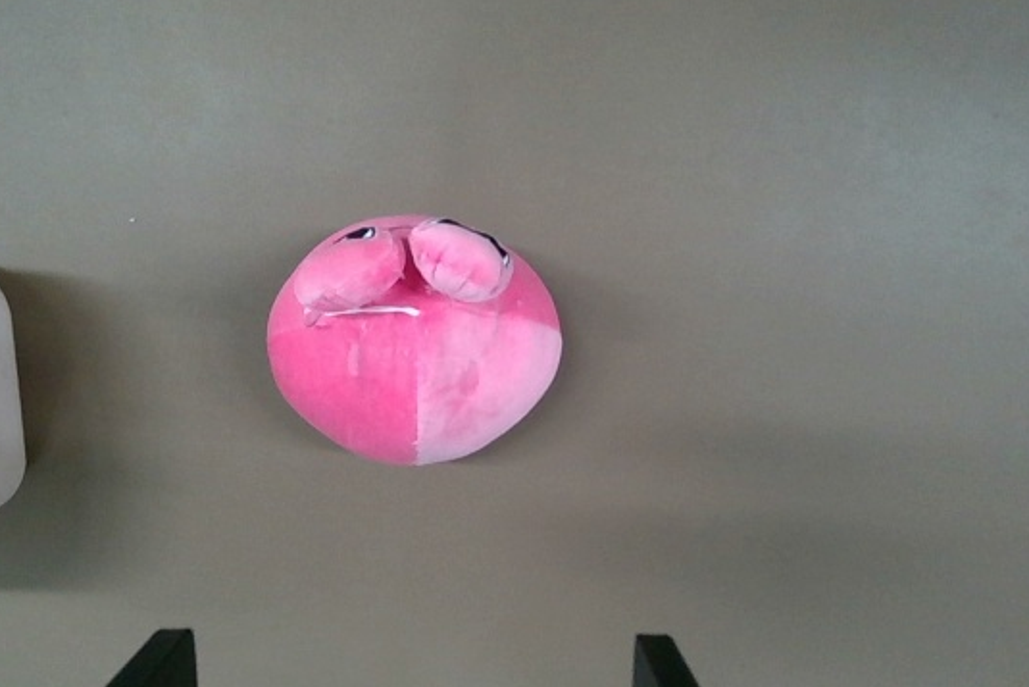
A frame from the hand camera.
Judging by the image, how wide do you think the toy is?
Maybe 6.2 in.
